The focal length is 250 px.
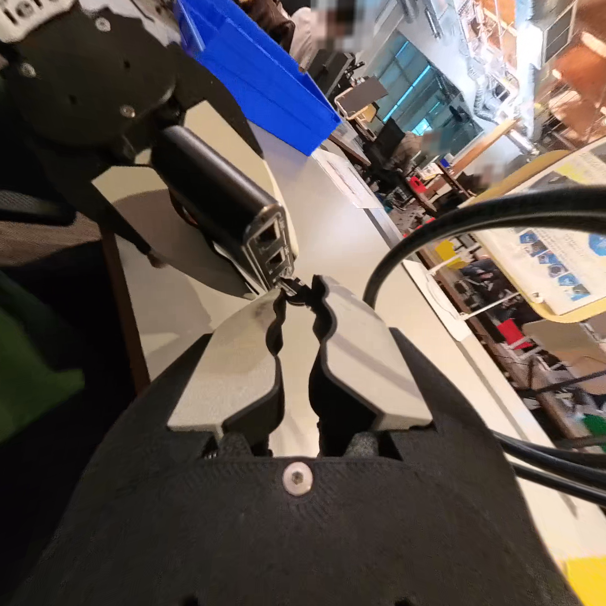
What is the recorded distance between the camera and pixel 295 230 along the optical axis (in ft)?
1.217

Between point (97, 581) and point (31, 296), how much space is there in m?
0.272

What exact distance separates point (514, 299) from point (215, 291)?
2466 millimetres

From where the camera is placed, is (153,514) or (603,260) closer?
(153,514)

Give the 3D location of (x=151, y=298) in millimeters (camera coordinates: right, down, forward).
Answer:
(-107, -3, 179)

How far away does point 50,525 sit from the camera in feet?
0.531

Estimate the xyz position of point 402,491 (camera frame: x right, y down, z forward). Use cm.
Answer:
(1.9, 3.6, 4.8)

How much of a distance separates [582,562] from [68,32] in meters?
0.674

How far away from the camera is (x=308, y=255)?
1.159 ft

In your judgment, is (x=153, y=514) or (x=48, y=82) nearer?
(x=153, y=514)

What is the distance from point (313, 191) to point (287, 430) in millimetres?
453

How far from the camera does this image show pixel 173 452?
58 mm

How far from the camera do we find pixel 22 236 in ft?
2.985

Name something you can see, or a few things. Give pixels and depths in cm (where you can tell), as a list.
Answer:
- small black cord plug (295, 288)
- switch (213, 193): 8.7 cm
- table (328, 213): 49.0 cm
- blue bin (262, 82): 43.7 cm

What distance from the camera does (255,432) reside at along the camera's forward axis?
0.072 metres

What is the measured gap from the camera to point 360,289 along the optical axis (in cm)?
39.6

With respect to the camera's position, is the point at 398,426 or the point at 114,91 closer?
the point at 398,426

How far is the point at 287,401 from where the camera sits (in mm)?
203
